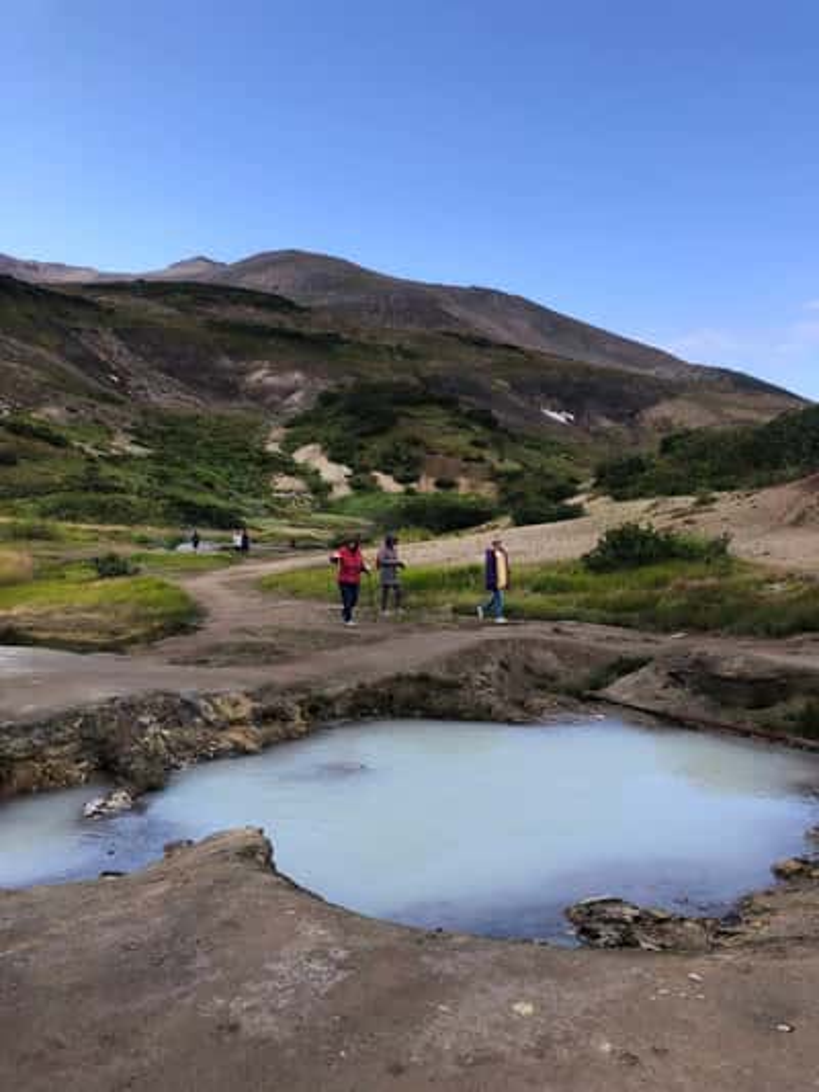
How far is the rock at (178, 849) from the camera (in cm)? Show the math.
Edges: (162, 852), (193, 841)
True span ≈ 25.9 cm
Apparent span = sqrt((193 - 162)^2 + (852 - 841)^2) = 33 px
Focal length ≈ 1010 px
Depth = focal length * true span / apparent span = 1010 * 25.9 / 33 = 792.7 cm
